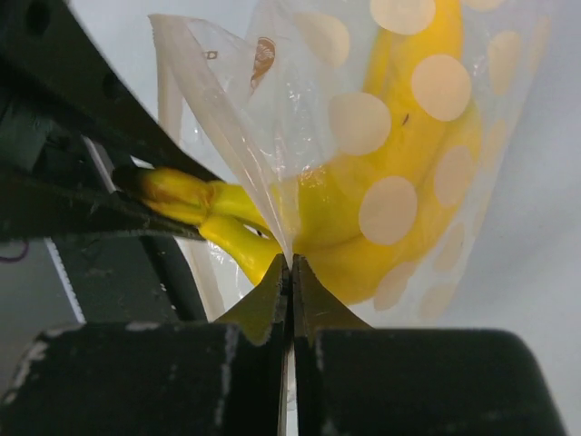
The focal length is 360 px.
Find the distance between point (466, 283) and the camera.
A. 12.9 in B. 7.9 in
A
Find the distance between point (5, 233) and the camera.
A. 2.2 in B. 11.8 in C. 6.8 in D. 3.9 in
D
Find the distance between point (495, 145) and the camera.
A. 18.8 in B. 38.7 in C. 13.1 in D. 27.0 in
C
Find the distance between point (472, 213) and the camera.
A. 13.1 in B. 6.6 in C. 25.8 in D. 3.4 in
A
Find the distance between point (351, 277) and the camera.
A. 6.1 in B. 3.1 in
A
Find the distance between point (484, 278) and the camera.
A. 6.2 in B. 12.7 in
B
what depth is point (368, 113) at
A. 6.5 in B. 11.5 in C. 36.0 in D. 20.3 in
A
